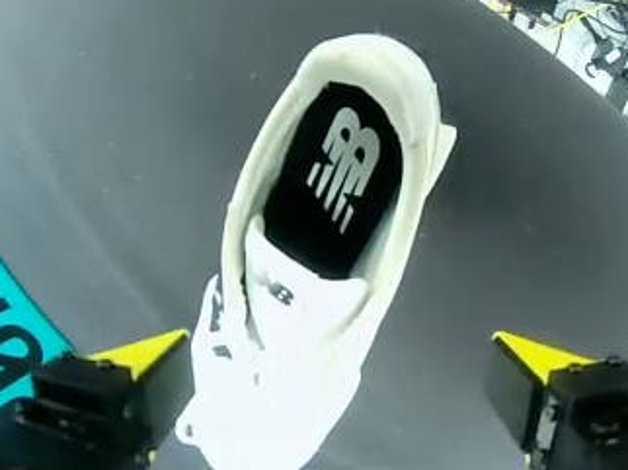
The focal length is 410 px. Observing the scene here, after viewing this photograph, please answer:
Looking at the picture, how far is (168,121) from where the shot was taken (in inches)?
10.25

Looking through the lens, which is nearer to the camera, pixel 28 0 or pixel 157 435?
pixel 157 435

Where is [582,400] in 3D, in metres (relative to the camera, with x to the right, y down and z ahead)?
(0.052, 0.035, 0.064)

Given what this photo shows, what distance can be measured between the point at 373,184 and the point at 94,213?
0.217 metres

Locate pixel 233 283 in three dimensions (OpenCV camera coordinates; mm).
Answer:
(-34, 21, 172)

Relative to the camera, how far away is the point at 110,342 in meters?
0.308

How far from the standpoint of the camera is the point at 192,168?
0.263 m

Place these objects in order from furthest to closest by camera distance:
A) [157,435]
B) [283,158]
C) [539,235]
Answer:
[539,235] > [283,158] > [157,435]

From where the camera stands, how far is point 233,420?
0.713 feet

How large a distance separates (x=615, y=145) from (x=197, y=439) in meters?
0.335

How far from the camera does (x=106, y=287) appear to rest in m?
0.297

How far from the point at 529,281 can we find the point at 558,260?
0.024 meters

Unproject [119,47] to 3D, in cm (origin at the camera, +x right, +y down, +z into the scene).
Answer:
(-14.6, -13.4, 25.7)

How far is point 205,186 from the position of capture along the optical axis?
264mm

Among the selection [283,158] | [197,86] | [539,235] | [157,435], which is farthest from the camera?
[197,86]

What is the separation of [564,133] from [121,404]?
10.23 inches

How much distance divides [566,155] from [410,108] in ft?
0.471

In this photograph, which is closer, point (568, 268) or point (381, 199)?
point (381, 199)

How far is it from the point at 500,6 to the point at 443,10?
736mm

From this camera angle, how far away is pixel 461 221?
0.782 ft

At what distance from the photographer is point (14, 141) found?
11.53 inches

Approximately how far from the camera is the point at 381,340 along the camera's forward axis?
0.861 ft
